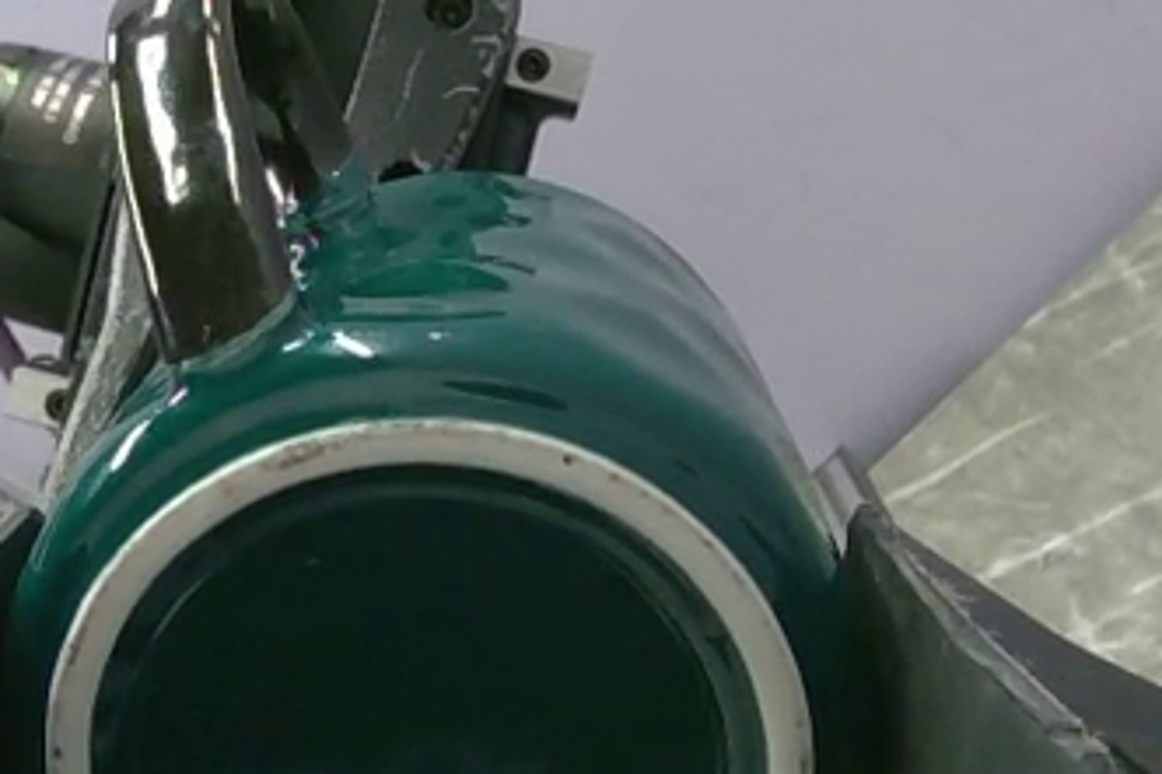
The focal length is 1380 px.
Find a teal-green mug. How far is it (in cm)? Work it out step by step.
Location: (446, 688)
Edge pixels: (60, 492), (844, 621)
Apparent size = √((844 − 60)² + (621 − 492)²) = 795 px
Real size ≈ 6.9 cm
Depth = focal length × real size / apparent size = 1380 × 6.9 / 795 = 12.0 cm
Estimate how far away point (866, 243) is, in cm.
74.7
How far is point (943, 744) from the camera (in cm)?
10.9
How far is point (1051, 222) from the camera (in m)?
0.75
